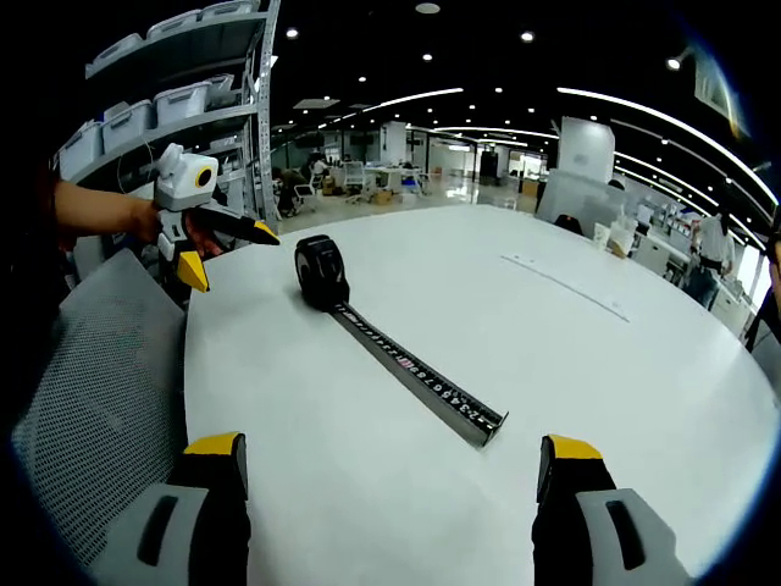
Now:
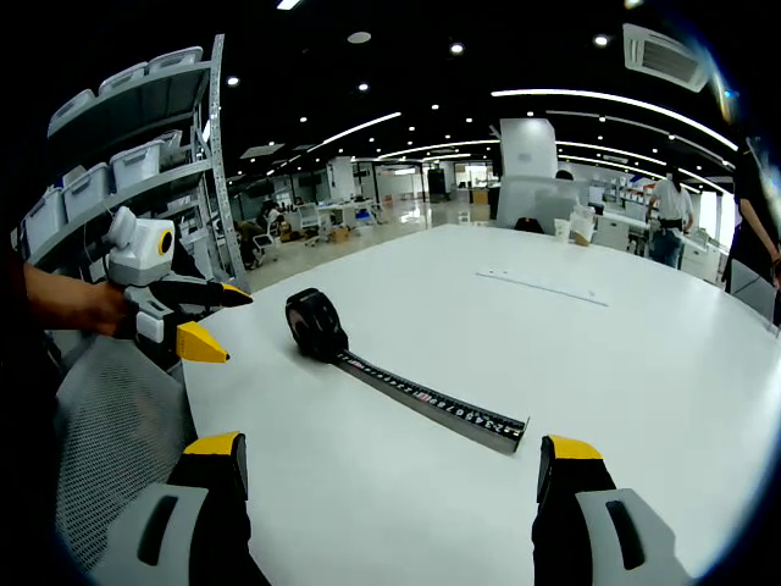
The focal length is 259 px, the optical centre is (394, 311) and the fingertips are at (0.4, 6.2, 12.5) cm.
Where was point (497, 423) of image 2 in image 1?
[473, 409]
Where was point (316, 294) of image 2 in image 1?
[326, 241]
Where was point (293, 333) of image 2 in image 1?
[298, 277]
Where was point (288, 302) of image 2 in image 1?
[298, 244]
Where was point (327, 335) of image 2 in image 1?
[329, 282]
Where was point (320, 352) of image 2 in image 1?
[319, 298]
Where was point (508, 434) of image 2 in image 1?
[481, 424]
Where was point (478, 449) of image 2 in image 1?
[446, 433]
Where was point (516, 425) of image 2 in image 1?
[493, 417]
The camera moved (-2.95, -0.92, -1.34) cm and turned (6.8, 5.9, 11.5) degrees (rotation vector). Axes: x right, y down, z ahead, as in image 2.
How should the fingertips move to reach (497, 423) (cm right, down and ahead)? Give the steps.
In image 1: (473, 409)
Lens distortion: too large to triangulate
Estimated depth ≈ 19.6 cm
Right of the camera ≈ 8.9 cm
Down from the camera ≈ 9.6 cm
From the fingertips = (right, down, depth) - fingertips = (8.9, 9.6, 19.6) - (0.4, 6.2, 12.5) = (8.5, 3.4, 7.1) cm
Between the fingers? no
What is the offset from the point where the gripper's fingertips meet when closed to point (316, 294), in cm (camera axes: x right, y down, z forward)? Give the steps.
In image 1: (326, 241)
Lens distortion: too large to triangulate
Estimated depth ≈ 31.7 cm
Right of the camera ≈ -9.8 cm
Down from the camera ≈ -2.1 cm
From the fingertips = (right, down, depth) - fingertips = (-9.8, -2.1, 31.7) - (0.4, 6.2, 12.5) = (-10.2, -8.3, 19.2) cm
Between the fingers? no
